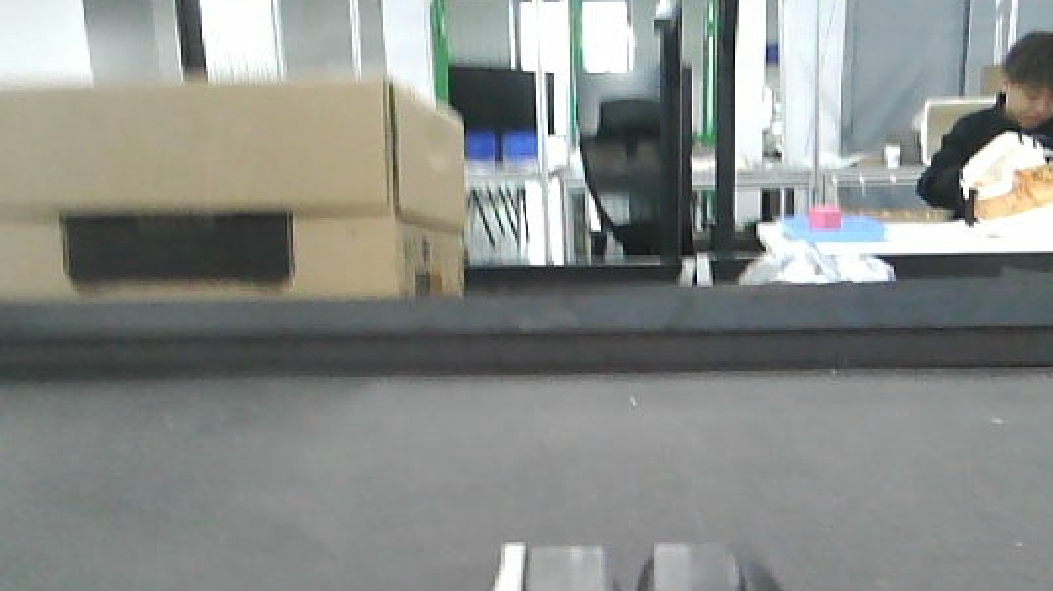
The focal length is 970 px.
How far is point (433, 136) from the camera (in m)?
1.05
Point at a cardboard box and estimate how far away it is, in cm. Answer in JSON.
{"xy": [350, 160], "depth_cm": 94.5}
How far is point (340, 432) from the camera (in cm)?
78.0
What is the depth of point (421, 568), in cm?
54.4
